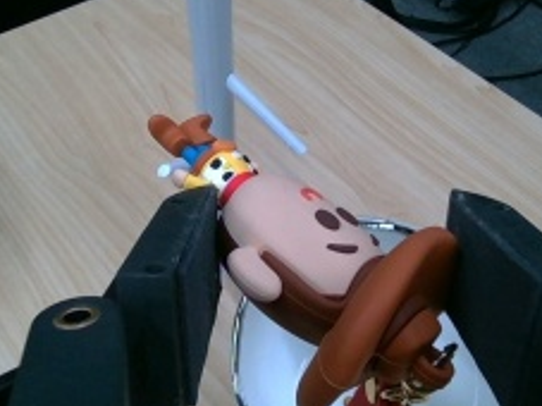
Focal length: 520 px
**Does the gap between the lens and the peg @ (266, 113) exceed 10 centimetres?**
Yes

